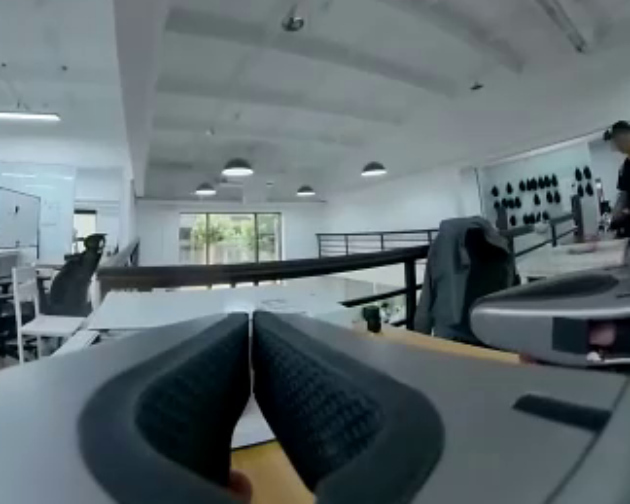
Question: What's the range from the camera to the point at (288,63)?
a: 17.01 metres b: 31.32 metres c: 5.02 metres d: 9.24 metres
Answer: c

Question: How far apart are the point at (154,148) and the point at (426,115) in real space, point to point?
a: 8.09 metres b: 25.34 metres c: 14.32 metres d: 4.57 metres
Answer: a

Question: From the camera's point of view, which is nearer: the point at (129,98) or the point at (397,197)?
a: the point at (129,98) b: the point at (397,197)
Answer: a

